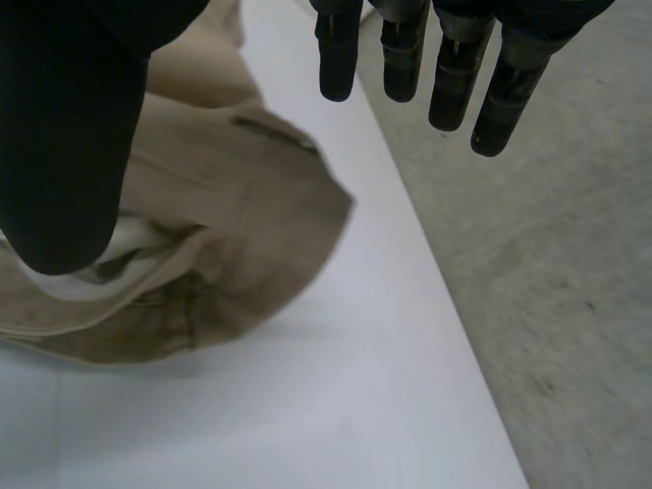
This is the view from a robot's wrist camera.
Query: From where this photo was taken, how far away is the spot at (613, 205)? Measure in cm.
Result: About 51.7 cm.
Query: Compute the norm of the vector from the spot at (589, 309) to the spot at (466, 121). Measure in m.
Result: About 0.346 m.
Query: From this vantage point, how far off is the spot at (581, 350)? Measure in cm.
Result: About 51.0 cm.
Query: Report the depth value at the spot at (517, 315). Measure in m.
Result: About 0.568 m.
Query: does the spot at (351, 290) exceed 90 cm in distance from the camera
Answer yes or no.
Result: No.
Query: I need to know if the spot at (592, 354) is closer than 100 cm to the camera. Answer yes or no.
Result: Yes.
